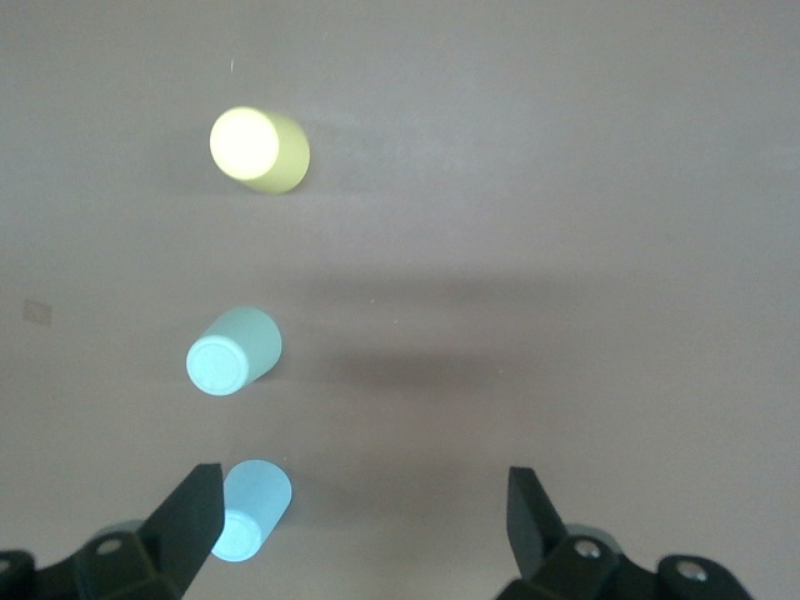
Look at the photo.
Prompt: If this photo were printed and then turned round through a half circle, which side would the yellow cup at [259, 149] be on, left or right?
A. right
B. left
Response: A.

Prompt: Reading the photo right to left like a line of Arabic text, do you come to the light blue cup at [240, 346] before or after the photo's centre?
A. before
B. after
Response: B.

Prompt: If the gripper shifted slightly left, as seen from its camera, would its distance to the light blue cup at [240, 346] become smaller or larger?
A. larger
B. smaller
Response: B.

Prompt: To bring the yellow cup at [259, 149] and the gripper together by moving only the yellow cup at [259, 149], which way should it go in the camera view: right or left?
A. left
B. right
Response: B.

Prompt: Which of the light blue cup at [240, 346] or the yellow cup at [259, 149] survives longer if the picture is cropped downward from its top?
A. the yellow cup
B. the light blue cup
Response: B.

